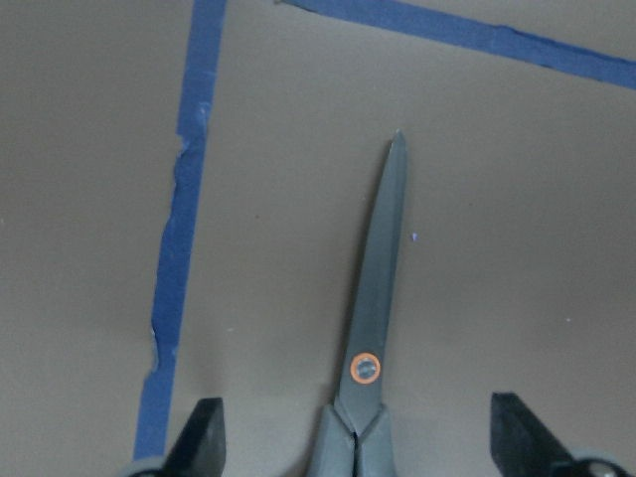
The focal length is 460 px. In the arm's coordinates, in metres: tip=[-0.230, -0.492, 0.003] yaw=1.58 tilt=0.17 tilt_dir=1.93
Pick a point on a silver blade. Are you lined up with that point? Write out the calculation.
Silver blade: at (356, 402)
Spot straight below the gripper: (354, 406)
Offset right in the image: about 0.001 m
Offset up in the image: about 0.001 m
Image right, in the arm's axes = (cos(yaw), sin(yaw)) = (cos(1.58), sin(1.58)) = (-0.009, 1.000)
Image up, in the arm's axes = (-sin(yaw), cos(yaw)) = (-1.000, -0.009)
Move = offset right * image right + offset up * image up = 0.001 * (-0.009, 1.000) + 0.001 * (-1.000, -0.009) = (-0.001, 0.001) m
Target = tip + move = (-0.230, -0.492) + (-0.001, 0.001) = (-0.231, -0.491) m
Length of the move = sqrt((-0.001)^2 + 0.001^2) = 0.001 m
Lined up (within 0.02 m)? 0.001 < 0.02, so yes
